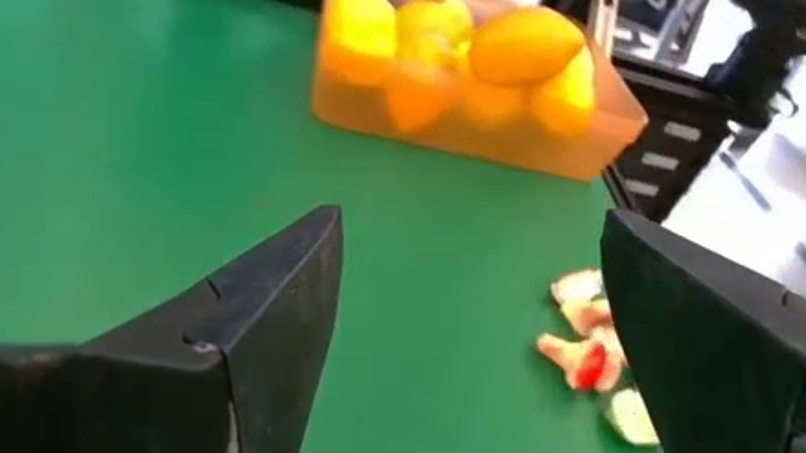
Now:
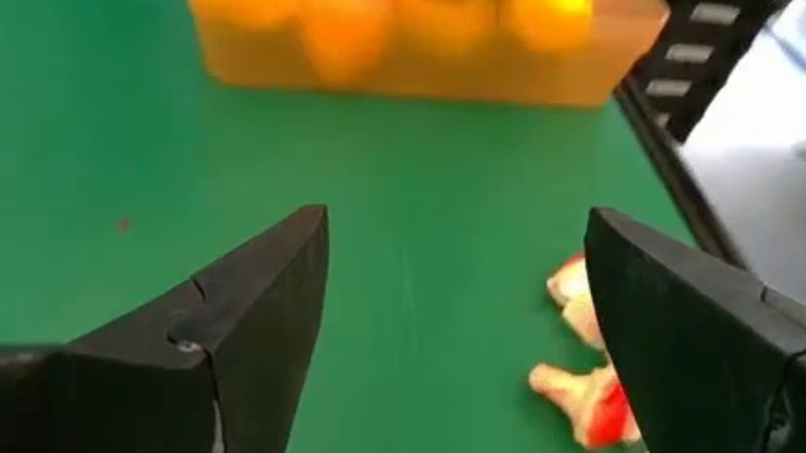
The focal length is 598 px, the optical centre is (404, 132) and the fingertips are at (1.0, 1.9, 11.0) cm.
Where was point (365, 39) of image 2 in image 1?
[431, 104]
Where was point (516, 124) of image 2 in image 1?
[528, 185]
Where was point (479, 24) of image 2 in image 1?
[511, 106]
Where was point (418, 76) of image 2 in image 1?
[462, 137]
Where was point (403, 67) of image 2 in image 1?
[452, 129]
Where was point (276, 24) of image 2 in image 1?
[373, 85]
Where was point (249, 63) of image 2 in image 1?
[347, 110]
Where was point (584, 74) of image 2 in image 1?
[581, 155]
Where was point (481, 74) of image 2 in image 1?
[507, 143]
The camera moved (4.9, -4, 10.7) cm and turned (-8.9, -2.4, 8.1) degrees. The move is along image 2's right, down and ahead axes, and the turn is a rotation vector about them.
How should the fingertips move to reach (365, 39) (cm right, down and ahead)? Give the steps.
In image 1: (431, 104)
Lens distortion: small
With the camera's turn undone = (431, 104) rotated by (8.9, 2.4, -8.1) degrees = (446, 4)
Shift in x = 446 - 365 = 81 px
Pixels from centre = 446 - 404 = 42 px
Depth = (focal length * move right - pixels from centre * move ahead) / shift = (598 * 4.9 - 42 * 10.7) / 81 = (2930.2 - 449.4) / 81 = 2480.8 / 81 = 30.6 cm
Right of the camera = (x - centre x) * depth / focal length = (365 - 404) * 30.6 / 598 = -2.0 cm
Down from the camera = (y - centre y) * depth / focal length = (39 - 132) * 30.6 / 598 = -4.8 cm
From the fingertips = (right, down, depth) - fingertips = (-2.0, -4.8, 30.6) - (1.0, 1.9, 11.0) = (-3.0, -6.7, 19.6) cm
Between the fingers? no
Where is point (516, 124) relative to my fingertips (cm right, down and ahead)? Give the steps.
In image 1: (528, 185)
Lens distortion: small
With the camera's turn undone = (528, 185) rotated by (8.9, 2.4, -8.1) degrees = (554, 72)
Shift in y = 72 - 124 = -52 px
Pixels from centre = 72 - 132 = -60 px
Depth = (focal length * move down - pixels from centre * move ahead) / shift = (598 * (-4) - (-60) * 10.7) / (-52) = (-2392 - (-642)) / (-52) = -1750 / (-52) = 33.7 cm
Right of the camera = (x - centre x) * depth / focal length = (516 - 404) * 33.7 / 598 = 6.3 cm
Down from the camera = (y - centre y) * depth / focal length = (124 - 132) * 33.7 / 598 = -0.5 cm
From the fingertips = (right, down, depth) - fingertips = (6.3, -0.5, 33.7) - (1.0, 1.9, 11.0) = (5.3, -2.4, 22.7) cm
Between the fingers? no
